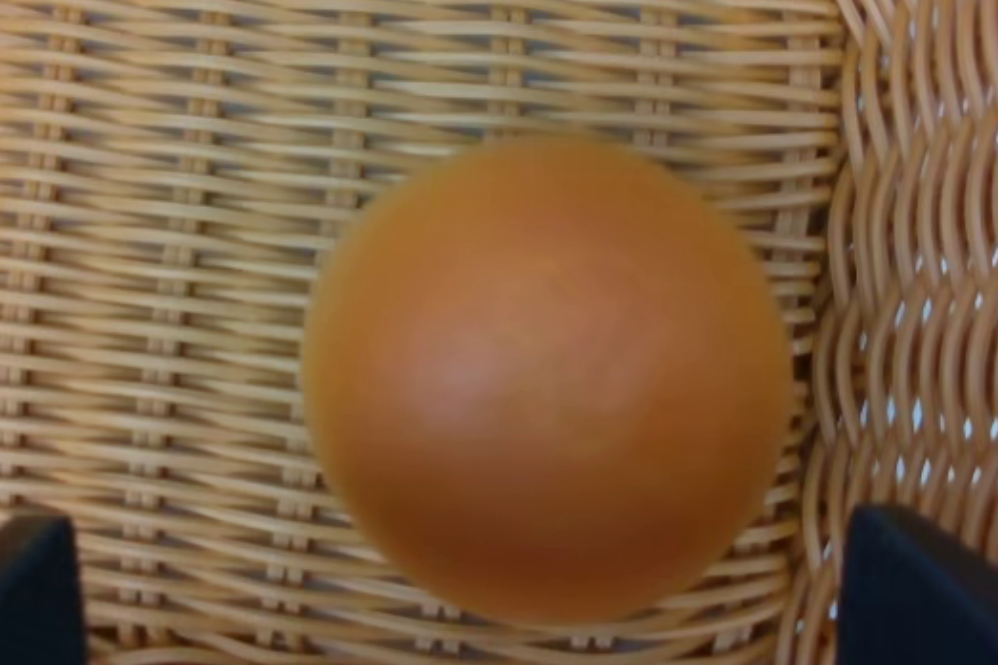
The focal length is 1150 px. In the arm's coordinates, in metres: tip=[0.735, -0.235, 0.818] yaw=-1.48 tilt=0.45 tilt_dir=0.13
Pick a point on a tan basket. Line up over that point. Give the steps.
Tan basket: pixel (102, 98)
Spot straight below the gripper: (459, 489)
Error right in the image ~ -0.060 m
Error up in the image ~ 0.066 m
Image right, in the arm's axes = (cos(yaw), sin(yaw)) = (cos(-1.48), sin(-1.48)) = (0.091, -0.996)
Image up, in the arm's axes = (-sin(yaw), cos(yaw)) = (0.996, 0.091)
Move = error right * image right + error up * image up = -0.060 * (0.091, -0.996) + 0.066 * (0.996, 0.091) = (0.060, 0.066) m
New position = tip + move = (0.735, -0.235) + (0.060, 0.066) = (0.795, -0.169) m
Distance to move = sqrt(0.060**2 + 0.066**2) = 0.089 m
Lined up before moving (within 0.02 m)? 0.089 >= 0.02, so no
